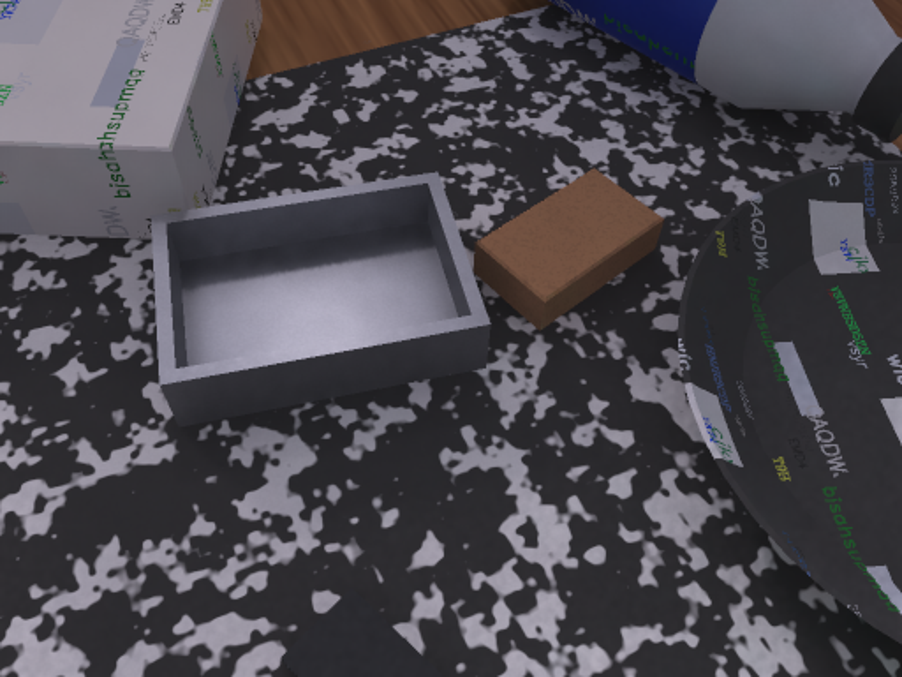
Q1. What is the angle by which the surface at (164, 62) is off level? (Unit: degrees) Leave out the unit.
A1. 0

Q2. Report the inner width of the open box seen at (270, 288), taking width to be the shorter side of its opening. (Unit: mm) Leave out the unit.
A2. 51

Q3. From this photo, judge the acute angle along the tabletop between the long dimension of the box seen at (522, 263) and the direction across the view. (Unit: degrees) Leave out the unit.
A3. 41

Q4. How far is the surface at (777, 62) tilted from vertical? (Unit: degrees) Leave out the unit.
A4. 9

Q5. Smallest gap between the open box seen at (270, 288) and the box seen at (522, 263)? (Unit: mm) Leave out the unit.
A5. 5

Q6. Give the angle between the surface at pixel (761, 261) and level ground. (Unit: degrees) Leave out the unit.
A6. 36

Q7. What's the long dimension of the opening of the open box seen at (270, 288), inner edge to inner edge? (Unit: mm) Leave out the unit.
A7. 75

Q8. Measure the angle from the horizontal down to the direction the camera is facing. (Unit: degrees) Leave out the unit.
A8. 53

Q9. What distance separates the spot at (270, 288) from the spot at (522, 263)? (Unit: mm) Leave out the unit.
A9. 73

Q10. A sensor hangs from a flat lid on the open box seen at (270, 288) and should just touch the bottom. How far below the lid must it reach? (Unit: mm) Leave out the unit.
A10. 16

